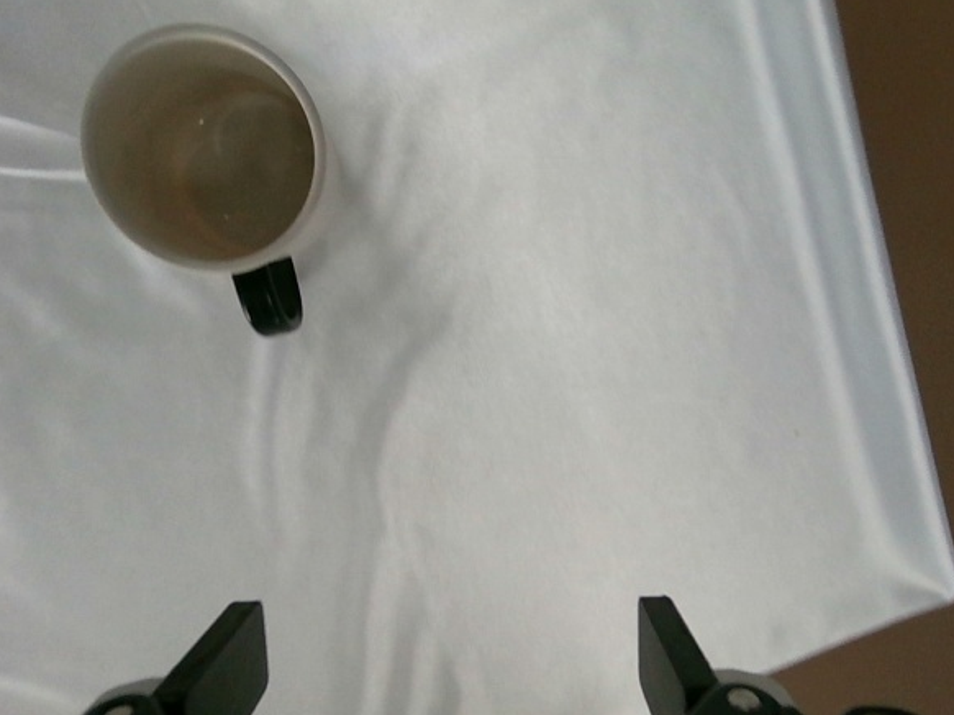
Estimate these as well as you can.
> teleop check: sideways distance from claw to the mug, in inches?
left: 5.4 inches
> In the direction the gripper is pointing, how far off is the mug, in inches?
7.3 inches
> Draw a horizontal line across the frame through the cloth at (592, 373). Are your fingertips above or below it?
below
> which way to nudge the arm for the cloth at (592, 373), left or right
right
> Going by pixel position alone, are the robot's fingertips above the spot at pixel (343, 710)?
yes
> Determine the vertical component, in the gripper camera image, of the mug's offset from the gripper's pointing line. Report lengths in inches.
up: 5.9 inches
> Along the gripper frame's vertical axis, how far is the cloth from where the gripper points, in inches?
up: 1.5 inches
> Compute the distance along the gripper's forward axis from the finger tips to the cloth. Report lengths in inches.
8.5 inches
